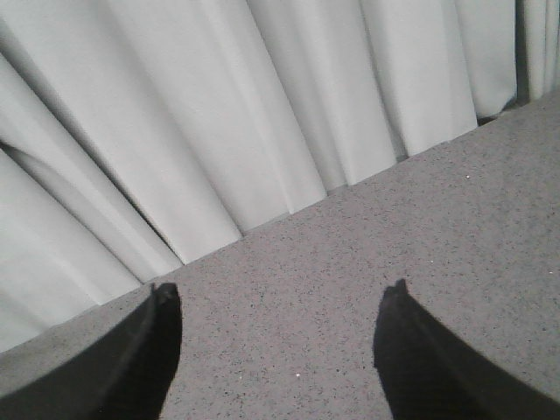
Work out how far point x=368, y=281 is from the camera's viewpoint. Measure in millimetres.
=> 589
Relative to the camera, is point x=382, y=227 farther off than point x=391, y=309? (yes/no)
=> Yes.
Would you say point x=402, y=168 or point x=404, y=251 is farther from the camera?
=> point x=402, y=168
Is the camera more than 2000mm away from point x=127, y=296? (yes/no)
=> No.
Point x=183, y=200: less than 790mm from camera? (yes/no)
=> Yes.
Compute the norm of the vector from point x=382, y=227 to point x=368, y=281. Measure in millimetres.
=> 97
